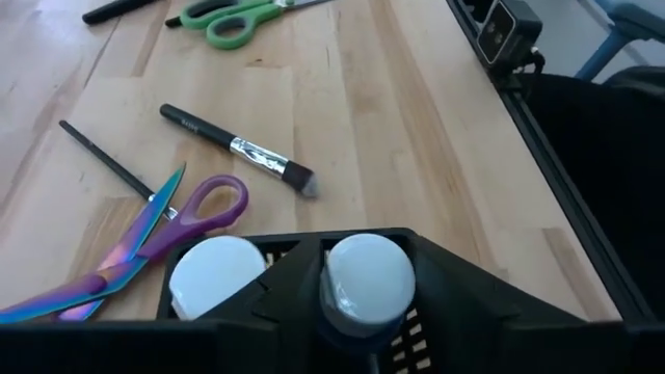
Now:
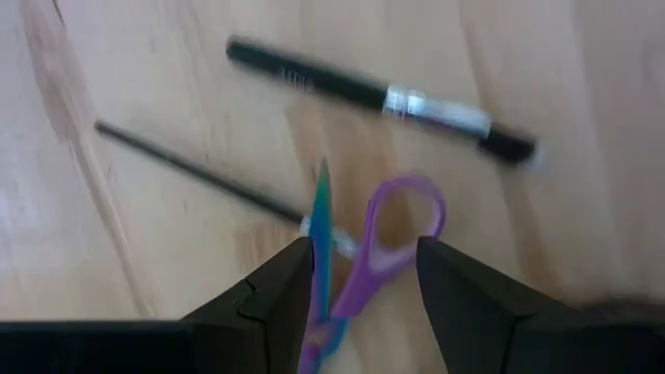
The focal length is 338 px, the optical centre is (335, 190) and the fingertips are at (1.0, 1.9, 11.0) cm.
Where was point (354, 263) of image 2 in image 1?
[171, 221]
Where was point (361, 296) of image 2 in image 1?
[165, 242]
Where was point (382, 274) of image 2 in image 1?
[187, 227]
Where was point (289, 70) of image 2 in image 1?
[186, 120]
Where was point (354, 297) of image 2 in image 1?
[159, 242]
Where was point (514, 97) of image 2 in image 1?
[315, 159]
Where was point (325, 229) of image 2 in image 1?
[163, 198]
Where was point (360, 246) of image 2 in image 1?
[180, 211]
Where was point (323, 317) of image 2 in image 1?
[130, 256]
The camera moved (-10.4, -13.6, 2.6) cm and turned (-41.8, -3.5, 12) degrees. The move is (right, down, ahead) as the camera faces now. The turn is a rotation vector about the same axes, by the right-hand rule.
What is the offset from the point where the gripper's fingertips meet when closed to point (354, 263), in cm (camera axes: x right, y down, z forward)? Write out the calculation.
Same point in image 1: (171, 221)
Lens distortion: small
Without the rotation = (171, 221) rotated by (41.8, 3.5, -12) degrees = (151, -12)
Shift in y = -12 − 263 = -275 px
Pixels from centre = -12 − 190 = -202 px
Depth = (focal length × move down − pixels from centre × move ahead) / shift = (338 × (-13.6) − (-202) × 2.6) / (-275) = (-4596.8 − (-525.2)) / (-275) = -4071.6 / (-275) = 14.8 cm
Right of the camera = (x − centre x) × depth / focal length = (354 − 335) × 14.8 / 338 = 0.8 cm
Down from the camera = (y − centre y) × depth / focal length = (263 − 190) × 14.8 / 338 = 3.2 cm
From the fingertips = (right, down, depth) − fingertips = (0.8, 3.2, 14.8) − (1.0, 1.9, 11.0) = (-0.2, 1.3, 3.8) cm
Between the fingers? no
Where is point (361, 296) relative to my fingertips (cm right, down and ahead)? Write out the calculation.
Same point in image 1: (165, 242)
Lens distortion: small
Without the rotation = (165, 242) rotated by (41.8, 3.5, -12) degrees = (158, 15)
Shift in y = 15 − 296 = -281 px
Pixels from centre = 15 − 190 = -175 px
Depth = (focal length × move down − pixels from centre × move ahead) / shift = (338 × (-13.6) − (-175) × 2.6) / (-281) = (-4596.8 − (-455)) / (-281) = -4141.8 / (-281) = 14.7 cm
Right of the camera = (x − centre x) × depth / focal length = (361 − 335) × 14.7 / 338 = 1.1 cm
Down from the camera = (y − centre y) × depth / focal length = (296 − 190) × 14.7 / 338 = 4.6 cm
From the fingertips = (right, down, depth) − fingertips = (1.1, 4.6, 14.7) − (1.0, 1.9, 11.0) = (0.1, 2.7, 3.7) cm
Between the fingers? no
